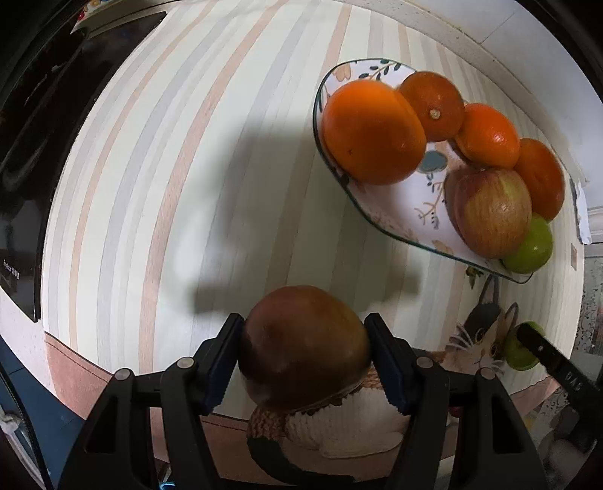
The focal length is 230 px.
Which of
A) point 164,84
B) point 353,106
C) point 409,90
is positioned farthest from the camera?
point 164,84

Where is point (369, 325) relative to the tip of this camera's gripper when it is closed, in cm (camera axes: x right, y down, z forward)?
(3.2, -0.1, -2.7)

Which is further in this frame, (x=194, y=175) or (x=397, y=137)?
(x=194, y=175)

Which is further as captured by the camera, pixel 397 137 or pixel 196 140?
pixel 196 140

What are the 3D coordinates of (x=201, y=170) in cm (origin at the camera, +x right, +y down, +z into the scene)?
(-6.8, -5.6, 13.6)

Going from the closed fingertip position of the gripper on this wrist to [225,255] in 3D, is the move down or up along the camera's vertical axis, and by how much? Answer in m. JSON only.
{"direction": "up", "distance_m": 0.035}

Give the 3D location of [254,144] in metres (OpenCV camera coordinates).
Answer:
(-0.033, -0.075, 0.141)

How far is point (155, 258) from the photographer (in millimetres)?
130

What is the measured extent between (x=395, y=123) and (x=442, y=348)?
0.170 m

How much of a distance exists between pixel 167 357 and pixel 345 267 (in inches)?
5.35

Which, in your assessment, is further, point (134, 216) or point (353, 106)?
point (134, 216)

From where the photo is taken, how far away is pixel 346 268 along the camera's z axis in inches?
5.75

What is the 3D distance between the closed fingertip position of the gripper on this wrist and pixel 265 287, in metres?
0.029

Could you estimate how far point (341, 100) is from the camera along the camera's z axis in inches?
3.65

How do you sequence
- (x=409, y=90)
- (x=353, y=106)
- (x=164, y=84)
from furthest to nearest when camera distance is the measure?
1. (x=164, y=84)
2. (x=409, y=90)
3. (x=353, y=106)

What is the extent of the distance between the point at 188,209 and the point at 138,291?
0.218 ft

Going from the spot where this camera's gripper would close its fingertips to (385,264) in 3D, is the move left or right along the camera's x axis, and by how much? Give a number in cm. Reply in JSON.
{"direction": "right", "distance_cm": 5.6}

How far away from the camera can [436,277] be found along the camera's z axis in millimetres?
156

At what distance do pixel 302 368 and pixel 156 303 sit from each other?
10.8cm

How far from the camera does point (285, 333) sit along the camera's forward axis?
0.282 feet

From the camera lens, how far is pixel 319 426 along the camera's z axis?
138mm

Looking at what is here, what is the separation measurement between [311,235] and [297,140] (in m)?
0.067

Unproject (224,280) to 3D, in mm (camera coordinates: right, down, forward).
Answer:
(-48, 16, 136)

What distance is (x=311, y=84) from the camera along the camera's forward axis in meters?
0.150

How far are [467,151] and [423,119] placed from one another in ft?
0.175

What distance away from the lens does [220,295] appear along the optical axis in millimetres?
135

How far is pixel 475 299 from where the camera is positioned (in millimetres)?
162
